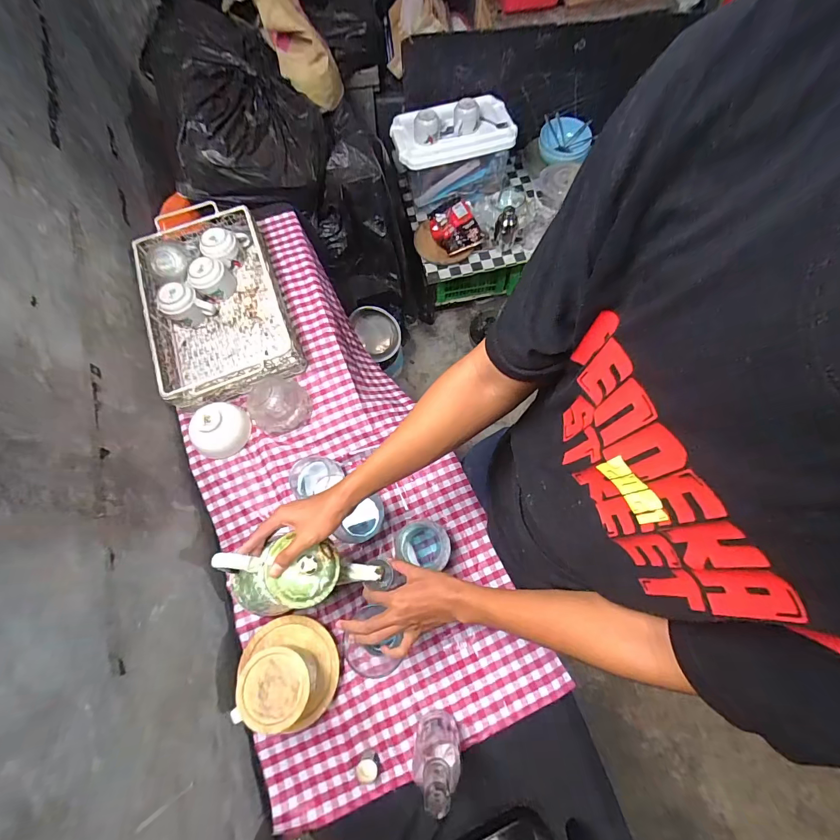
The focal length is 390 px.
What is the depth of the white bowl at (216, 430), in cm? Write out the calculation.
Endpoints: (187, 430), (251, 430)
Real span ~ 12.0 cm
Span in pixels = 251 - 187 = 64 px
Distance from the camera = focal length * real span / span in pixels = 390 * 12.0 / 64 = 73.1 cm
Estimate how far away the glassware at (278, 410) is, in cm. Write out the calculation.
Endpoints: (245, 406), (312, 406)
Real span ~ 12.7 cm
Span in pixels = 312 - 245 = 67 px
Distance from the camera = focal length * real span / span in pixels = 390 * 12.7 / 67 = 73.9 cm
